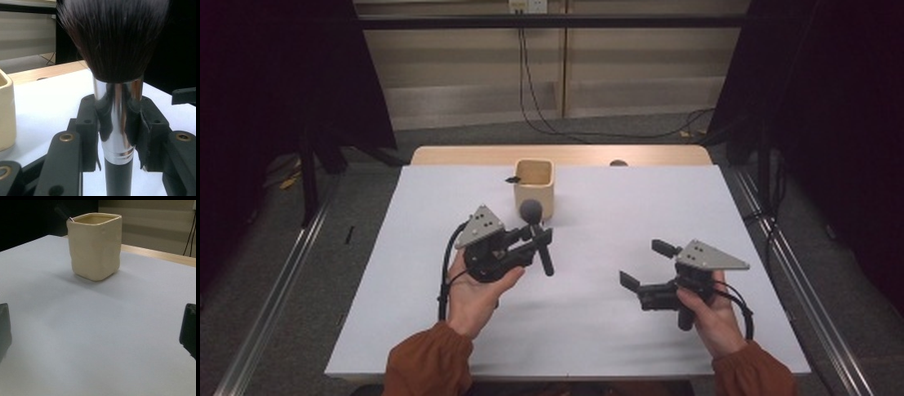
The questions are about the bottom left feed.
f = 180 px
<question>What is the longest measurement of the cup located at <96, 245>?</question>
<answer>About 13.6 cm.</answer>
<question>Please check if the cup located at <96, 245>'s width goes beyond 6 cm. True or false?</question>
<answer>True.</answer>
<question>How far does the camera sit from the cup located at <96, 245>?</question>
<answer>About 29.6 cm.</answer>
